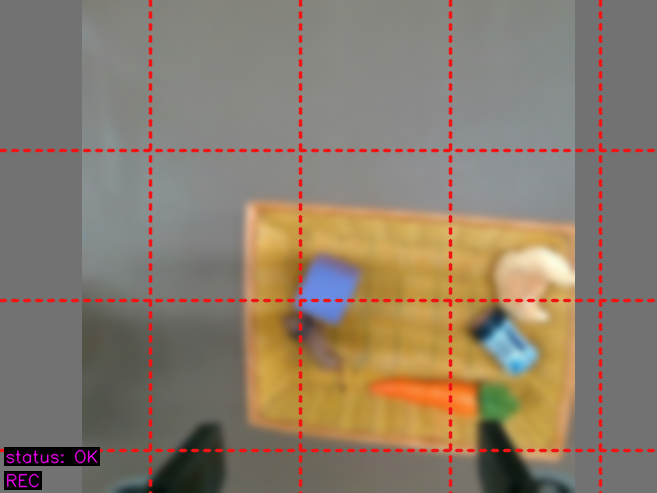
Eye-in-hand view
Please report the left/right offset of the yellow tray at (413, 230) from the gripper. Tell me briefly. 5.4 cm to the right.
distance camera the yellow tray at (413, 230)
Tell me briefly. 52.2 cm or so.
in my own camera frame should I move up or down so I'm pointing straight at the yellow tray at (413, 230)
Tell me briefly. Needs to go up.
